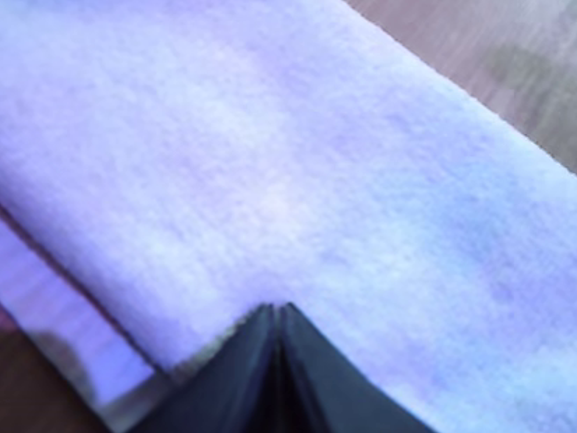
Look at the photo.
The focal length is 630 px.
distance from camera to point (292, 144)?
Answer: 150 millimetres.
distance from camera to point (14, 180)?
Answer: 129 millimetres.
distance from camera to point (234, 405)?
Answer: 90 millimetres.
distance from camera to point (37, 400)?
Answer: 123 millimetres.
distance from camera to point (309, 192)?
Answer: 146 millimetres.
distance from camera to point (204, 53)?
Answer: 155 millimetres.
